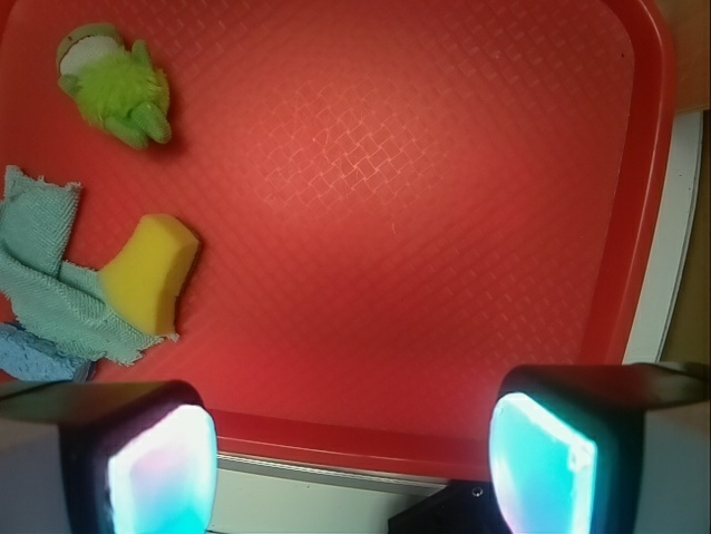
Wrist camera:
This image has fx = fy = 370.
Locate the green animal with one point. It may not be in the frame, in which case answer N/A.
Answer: 116,94
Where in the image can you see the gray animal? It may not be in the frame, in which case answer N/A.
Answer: N/A
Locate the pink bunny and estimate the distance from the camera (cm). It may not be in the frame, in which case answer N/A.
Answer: N/A
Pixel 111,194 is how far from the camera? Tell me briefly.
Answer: 19.8 centimeters, roughly.
